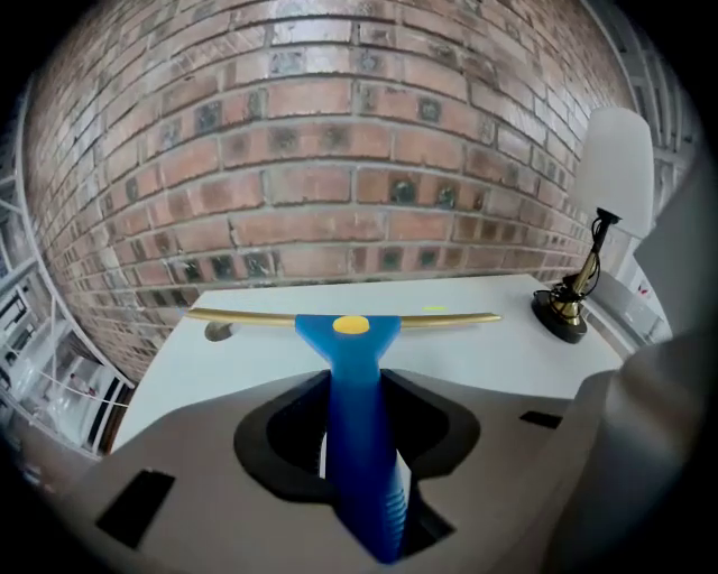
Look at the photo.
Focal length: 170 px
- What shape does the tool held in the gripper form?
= It forms a T shape.
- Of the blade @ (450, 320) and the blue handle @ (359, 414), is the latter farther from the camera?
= No
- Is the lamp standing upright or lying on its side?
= The lamp is standing upright.
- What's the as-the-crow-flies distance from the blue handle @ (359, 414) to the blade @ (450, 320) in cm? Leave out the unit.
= 13.6
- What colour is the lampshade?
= White
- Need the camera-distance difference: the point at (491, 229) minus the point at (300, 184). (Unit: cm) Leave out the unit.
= 7.6
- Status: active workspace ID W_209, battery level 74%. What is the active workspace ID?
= W_209
